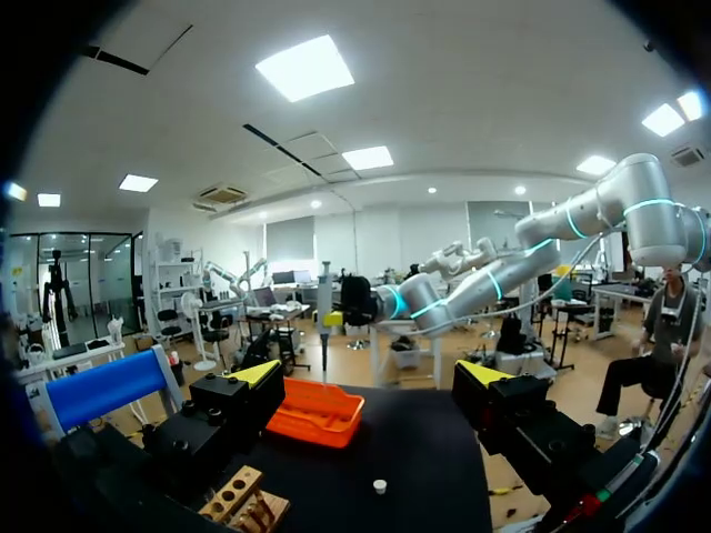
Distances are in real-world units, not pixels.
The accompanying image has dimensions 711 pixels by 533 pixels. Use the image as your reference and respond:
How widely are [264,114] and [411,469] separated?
2.55 metres

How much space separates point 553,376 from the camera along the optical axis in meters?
1.50

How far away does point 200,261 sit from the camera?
407.8 cm

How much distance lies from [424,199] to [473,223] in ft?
4.08

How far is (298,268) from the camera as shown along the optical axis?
566.2cm

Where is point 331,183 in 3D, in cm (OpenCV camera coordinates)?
(-60.5, -163.7, 383.5)

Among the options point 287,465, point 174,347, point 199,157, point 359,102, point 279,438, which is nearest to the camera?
point 287,465

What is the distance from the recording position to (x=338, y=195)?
4292 millimetres

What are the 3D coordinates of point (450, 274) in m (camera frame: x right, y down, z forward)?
(0.611, -0.023, 1.646)

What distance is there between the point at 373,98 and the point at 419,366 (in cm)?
278.6

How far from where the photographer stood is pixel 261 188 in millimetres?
3626

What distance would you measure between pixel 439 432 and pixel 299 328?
14.040 feet

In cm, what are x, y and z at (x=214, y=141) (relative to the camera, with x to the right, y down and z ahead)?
(-166.1, -149.9, 186.5)

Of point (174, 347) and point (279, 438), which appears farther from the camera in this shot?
point (174, 347)

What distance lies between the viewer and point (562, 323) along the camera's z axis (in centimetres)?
291.3

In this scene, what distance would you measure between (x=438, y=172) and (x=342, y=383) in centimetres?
330.7

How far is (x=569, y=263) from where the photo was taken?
409.2 centimetres

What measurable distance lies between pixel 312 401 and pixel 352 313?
0.28 metres

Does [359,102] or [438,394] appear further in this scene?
[359,102]

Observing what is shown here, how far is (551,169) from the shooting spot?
2675 millimetres

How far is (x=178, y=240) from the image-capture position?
3525 mm

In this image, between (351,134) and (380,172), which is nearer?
(351,134)

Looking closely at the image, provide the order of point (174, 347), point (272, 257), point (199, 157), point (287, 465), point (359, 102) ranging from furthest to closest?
point (272, 257) → point (174, 347) → point (199, 157) → point (359, 102) → point (287, 465)
